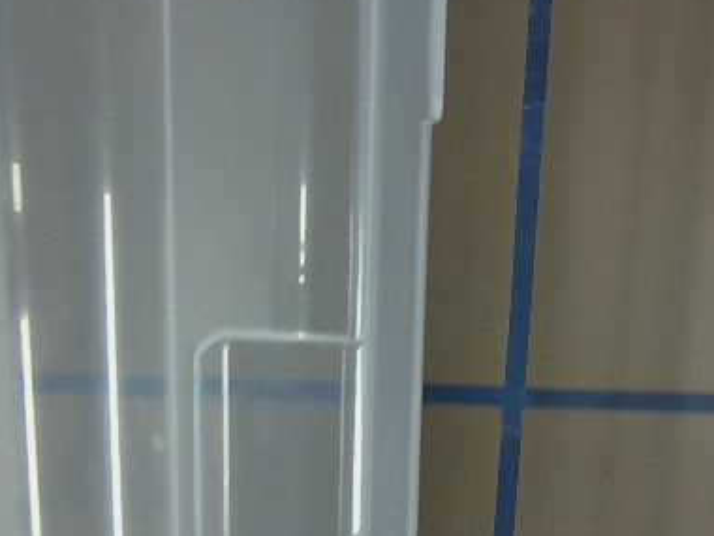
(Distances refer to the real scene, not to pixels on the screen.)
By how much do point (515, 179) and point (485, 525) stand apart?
16.7cm

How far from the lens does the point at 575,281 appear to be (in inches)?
15.53

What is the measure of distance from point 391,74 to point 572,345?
0.235 metres

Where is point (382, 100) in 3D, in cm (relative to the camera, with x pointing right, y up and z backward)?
(0.6, 3.8, -19.8)

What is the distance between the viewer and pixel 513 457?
1.348 ft

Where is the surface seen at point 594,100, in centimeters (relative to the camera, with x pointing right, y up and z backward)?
(10.5, 7.4, -38.0)

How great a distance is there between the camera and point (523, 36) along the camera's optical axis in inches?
14.78

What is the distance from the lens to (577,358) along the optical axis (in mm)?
401

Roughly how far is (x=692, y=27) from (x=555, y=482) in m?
0.219

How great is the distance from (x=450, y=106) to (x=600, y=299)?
0.113 m

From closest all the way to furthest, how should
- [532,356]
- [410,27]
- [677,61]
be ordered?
[410,27], [677,61], [532,356]

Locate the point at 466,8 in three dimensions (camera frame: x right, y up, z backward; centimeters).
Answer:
(4.7, 11.2, -37.4)

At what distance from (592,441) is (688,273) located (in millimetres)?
91

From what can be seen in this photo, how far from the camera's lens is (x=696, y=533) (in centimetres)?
41.7

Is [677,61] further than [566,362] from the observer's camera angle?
No

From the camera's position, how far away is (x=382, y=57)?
0.650ft

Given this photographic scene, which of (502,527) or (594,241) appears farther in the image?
(502,527)

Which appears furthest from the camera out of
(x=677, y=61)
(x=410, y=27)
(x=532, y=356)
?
(x=532, y=356)

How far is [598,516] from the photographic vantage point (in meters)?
0.416

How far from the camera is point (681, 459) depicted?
1.344 ft

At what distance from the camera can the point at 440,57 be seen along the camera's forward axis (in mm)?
193

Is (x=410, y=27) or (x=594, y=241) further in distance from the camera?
(x=594, y=241)

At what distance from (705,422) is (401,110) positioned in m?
0.282
